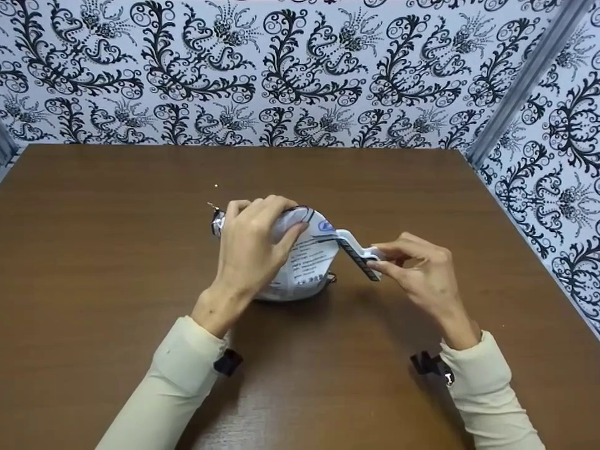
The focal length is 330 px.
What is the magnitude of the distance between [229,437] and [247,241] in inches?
10.22

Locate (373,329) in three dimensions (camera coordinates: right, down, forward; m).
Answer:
(0.118, 0.170, 0.545)

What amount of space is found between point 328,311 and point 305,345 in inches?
2.79

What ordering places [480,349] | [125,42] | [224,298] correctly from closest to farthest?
[224,298]
[480,349]
[125,42]

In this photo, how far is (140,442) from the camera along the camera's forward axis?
31.6cm

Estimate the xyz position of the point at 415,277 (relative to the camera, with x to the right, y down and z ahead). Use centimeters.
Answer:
(15.3, 7.0, 45.3)

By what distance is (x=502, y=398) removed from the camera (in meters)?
0.403

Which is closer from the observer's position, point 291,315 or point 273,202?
point 273,202

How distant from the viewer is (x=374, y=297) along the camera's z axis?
0.580 meters

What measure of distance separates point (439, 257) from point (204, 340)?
1.009ft

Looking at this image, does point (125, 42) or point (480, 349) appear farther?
point (125, 42)

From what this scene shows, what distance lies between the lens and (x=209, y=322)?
35.0 centimetres

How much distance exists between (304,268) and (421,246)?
0.525 feet

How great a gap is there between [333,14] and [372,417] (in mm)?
668

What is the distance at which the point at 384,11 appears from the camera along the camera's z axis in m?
0.618

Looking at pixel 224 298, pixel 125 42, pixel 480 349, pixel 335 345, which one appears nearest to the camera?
pixel 224 298

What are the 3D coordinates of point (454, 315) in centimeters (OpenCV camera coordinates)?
(19.4, 11.4, 43.1)

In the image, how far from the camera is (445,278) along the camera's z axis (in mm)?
436

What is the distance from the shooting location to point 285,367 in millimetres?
483

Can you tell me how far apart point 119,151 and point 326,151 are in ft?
1.704

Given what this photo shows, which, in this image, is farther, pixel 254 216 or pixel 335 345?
pixel 335 345

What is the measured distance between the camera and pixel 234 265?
36.6 cm

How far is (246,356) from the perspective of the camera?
0.482 meters
